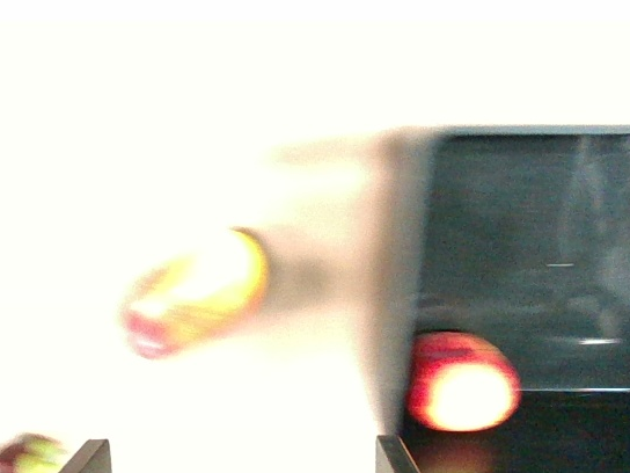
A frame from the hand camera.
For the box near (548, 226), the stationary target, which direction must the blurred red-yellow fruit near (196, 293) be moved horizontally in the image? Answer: Right.
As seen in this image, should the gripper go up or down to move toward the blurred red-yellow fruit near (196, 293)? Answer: Up.
